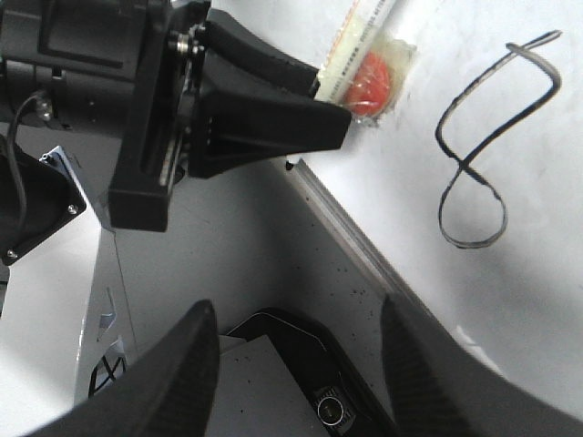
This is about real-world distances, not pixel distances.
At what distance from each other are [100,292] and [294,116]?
32.6 centimetres

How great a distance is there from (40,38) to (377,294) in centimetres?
19.1

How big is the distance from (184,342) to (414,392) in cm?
4.6

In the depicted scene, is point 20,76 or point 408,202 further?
point 408,202

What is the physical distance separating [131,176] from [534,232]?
0.15 m

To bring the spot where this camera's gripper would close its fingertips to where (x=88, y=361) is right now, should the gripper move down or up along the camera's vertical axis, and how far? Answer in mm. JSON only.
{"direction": "down", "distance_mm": 98}

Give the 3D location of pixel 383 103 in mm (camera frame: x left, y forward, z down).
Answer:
(-40, 205, -48)

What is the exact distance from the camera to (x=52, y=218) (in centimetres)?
41.7

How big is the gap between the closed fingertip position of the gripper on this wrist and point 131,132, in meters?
0.08

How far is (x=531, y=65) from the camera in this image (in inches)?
6.25

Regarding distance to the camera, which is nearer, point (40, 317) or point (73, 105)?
point (73, 105)

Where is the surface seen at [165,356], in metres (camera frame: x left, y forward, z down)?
(0.024, 0.085, 0.028)

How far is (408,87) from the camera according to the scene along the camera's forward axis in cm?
20.0

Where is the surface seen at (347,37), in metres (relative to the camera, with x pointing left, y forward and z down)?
(-0.022, 0.189, -0.072)

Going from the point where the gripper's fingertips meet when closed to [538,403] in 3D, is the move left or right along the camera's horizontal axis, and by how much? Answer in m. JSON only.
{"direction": "right", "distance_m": 0.035}

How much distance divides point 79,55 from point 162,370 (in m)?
0.13

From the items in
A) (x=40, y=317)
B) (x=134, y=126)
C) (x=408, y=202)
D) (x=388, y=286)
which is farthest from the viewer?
(x=40, y=317)

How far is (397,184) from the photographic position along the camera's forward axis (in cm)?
22.0

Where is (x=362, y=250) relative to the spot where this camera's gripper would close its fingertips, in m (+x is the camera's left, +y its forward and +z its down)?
(-0.037, 0.132, -0.008)

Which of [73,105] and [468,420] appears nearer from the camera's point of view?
[468,420]

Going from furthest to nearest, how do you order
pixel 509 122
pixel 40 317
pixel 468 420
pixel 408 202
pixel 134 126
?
pixel 40 317 > pixel 408 202 > pixel 509 122 > pixel 134 126 > pixel 468 420

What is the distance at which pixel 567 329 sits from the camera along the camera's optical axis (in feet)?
0.57

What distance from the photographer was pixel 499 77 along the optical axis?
168 mm

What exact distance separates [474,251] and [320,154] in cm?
10.2

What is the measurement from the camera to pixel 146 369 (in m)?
0.08

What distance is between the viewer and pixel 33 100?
17.0 centimetres

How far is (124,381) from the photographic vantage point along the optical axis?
7.7cm
